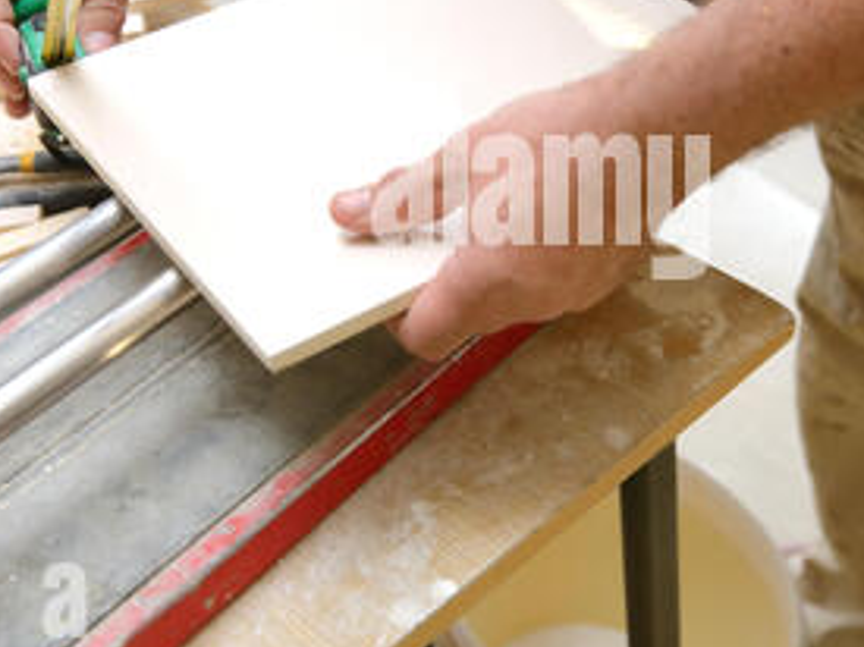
Query: What distance is there between the white plastic bucket at pixel (595, 598) and the surface at (642, 425)?
Result: 23.1 inches
Query: Find the distance between the white plastic bucket and the camera.
Result: 63.0 inches
Query: What's the straight distance from the surface at (215, 391) over to the surface at (422, 83)?
Result: 7.5 inches
